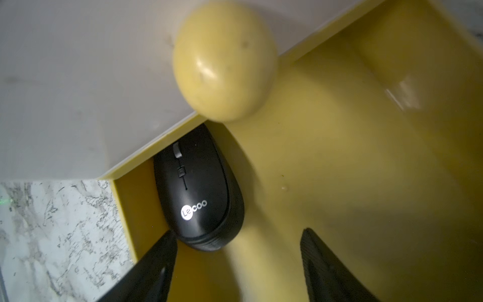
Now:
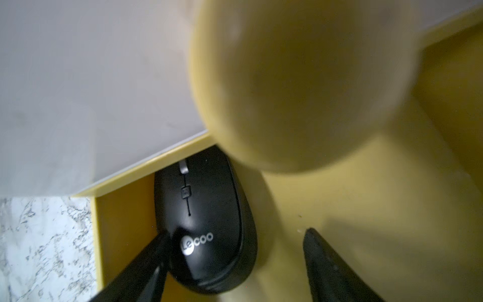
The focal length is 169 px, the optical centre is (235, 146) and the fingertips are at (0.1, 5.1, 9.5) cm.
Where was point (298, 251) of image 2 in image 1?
[283, 202]
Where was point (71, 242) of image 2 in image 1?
[95, 224]
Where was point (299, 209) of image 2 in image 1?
[281, 170]
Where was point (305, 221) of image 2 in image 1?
[288, 179]
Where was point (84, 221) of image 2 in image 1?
[103, 206]
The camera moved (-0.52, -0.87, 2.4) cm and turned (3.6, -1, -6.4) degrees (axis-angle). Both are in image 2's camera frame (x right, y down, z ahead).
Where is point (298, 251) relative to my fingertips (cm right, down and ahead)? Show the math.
Same point in image 1: (283, 202)
Lens distortion: small
With the camera's turn undone = (283, 202) rotated by (-3.6, 1, 6.4) degrees = (280, 220)
Shift in y = 220 - 251 = -31 px
Pixels from centre = 220 - 146 = 74 px
Depth = (focal length · move down - pixels from centre · move ahead) / shift = (169 · (-0.87) - 74 · 2.4) / (-31) = (-147.03 - 177.6) / (-31) = -324.63 / (-31) = 10.5 cm
Right of the camera ≈ 3.9 cm
Down from the camera ≈ 6.1 cm
Offset = (right, down, depth) - fingertips = (3.9, 6.1, 10.5) - (0.1, 5.1, 9.5) = (3.8, 1.0, 1.0) cm
If I closed now, would that point be between the fingertips? maybe
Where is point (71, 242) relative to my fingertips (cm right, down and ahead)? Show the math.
Same point in image 1: (95, 224)
Lens distortion: small
With the camera's turn undone = (95, 224) rotated by (-3.6, 1, 6.4) degrees = (88, 220)
Shift in y = 220 - 242 = -22 px
Pixels from centre = 220 - 146 = 74 px
Depth = (focal length · move down - pixels from centre · move ahead) / shift = (169 · (-0.87) - 74 · 2.4) / (-22) = (-147.03 - 177.6) / (-22) = -324.63 / (-22) = 14.8 cm
Right of the camera ≈ -14.3 cm
Down from the camera ≈ 7.8 cm
Offset = (right, down, depth) - fingertips = (-14.3, 7.8, 14.8) - (0.1, 5.1, 9.5) = (-14.4, 2.7, 5.3) cm
If I closed now, would that point be between the fingertips? no
